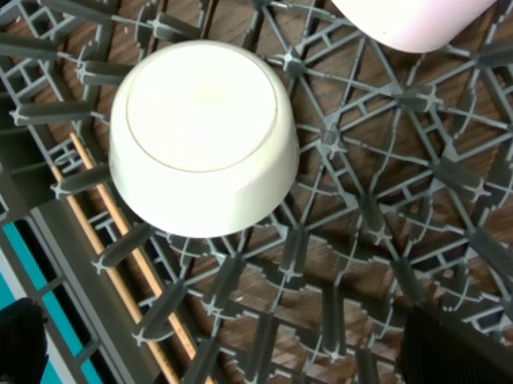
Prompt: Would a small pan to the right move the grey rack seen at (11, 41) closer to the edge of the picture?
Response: yes

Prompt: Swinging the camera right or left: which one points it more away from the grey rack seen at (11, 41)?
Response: right

